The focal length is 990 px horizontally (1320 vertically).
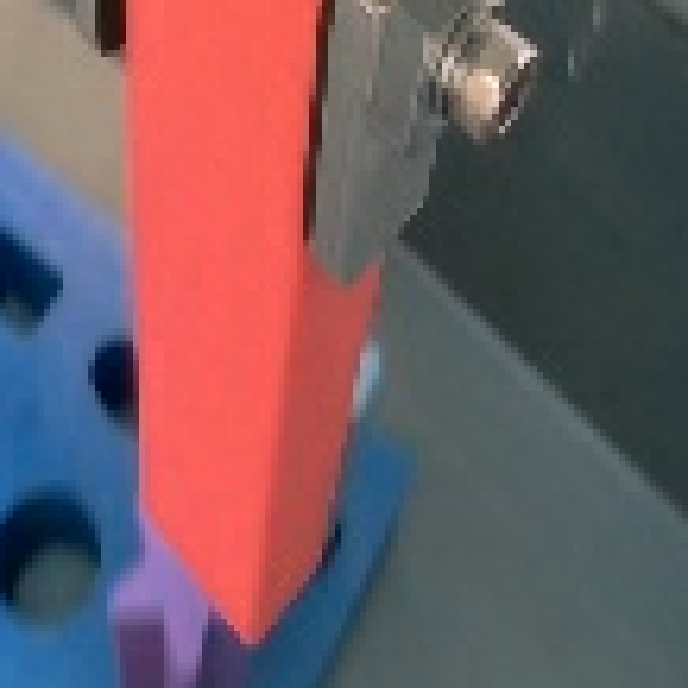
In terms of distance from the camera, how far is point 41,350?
0.411 m

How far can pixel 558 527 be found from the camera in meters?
0.472

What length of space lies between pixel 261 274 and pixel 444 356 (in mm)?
348

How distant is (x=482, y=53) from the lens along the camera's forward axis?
112 millimetres

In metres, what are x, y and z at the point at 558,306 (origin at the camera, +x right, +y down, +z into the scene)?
(0.098, -0.014, 0.479)

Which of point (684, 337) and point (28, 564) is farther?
point (684, 337)

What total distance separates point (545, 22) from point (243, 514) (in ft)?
0.917

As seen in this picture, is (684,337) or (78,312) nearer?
(78,312)

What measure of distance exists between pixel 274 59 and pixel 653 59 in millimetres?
314

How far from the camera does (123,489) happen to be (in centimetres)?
39.2

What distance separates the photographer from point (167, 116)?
0.151 metres

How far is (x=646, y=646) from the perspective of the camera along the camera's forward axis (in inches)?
18.02

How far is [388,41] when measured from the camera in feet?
0.361

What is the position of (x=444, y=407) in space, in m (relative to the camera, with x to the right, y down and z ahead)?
(0.047, 0.022, 0.487)

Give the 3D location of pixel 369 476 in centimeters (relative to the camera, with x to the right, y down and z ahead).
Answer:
(0.9, 4.0, 41.2)

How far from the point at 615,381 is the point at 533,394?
1.53 inches

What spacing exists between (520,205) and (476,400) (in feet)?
0.242

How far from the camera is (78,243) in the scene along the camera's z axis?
0.433 metres

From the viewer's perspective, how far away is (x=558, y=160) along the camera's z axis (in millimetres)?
449

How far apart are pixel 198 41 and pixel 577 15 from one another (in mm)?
312
